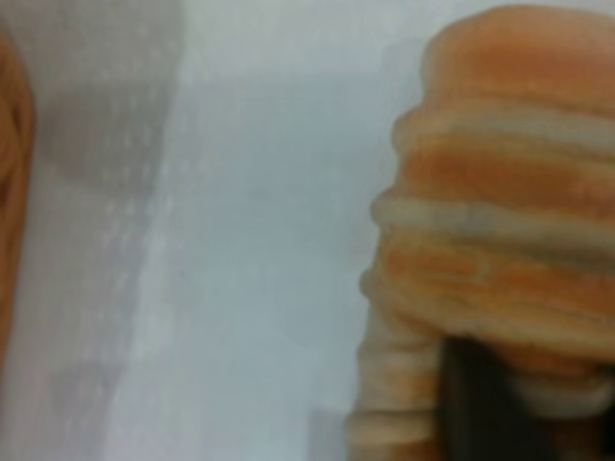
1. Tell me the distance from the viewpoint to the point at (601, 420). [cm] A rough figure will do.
11
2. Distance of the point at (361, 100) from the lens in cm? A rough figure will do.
14
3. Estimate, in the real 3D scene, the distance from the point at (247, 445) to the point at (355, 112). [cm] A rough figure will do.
8
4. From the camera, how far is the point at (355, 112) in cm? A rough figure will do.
14
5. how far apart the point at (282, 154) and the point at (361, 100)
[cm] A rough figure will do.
2
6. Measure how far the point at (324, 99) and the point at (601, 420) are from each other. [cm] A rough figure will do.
9
